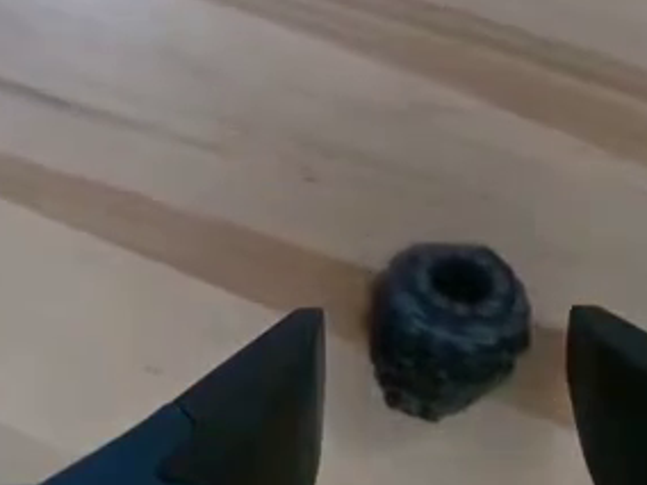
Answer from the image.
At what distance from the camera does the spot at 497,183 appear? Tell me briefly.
The camera is 11.2 cm from the spot at 497,183.

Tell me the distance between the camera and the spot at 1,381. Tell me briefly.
14.6 cm or so.

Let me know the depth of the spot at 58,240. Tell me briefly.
Approximately 13.3 cm.

